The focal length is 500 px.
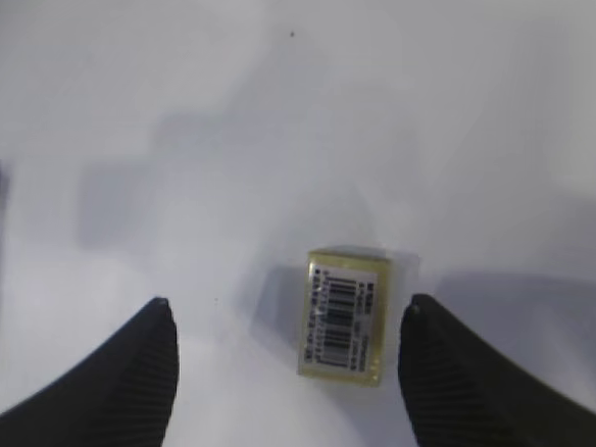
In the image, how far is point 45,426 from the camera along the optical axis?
0.227ft

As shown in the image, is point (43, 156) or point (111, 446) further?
point (43, 156)

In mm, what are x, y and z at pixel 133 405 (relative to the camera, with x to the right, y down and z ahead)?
(-30, 33, 91)

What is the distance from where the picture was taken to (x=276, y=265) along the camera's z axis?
0.465 feet

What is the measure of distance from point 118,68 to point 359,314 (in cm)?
9.9

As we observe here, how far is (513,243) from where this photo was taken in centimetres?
13.1

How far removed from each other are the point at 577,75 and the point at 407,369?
0.08 meters

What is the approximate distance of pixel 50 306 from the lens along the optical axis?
155mm

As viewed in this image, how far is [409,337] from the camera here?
112 millimetres

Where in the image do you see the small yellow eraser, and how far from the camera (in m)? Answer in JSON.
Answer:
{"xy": [343, 310], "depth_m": 0.124}

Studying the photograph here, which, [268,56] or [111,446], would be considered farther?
[268,56]

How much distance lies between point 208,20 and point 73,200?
0.220 ft

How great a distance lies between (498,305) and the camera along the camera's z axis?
132mm

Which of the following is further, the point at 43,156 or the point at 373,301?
the point at 43,156

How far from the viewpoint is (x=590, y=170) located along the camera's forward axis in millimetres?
127

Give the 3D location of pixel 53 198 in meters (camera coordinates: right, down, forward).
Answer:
(-0.075, -0.008, 0.153)

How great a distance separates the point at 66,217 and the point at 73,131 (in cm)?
2.6

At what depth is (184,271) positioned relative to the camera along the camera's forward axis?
14.7 centimetres
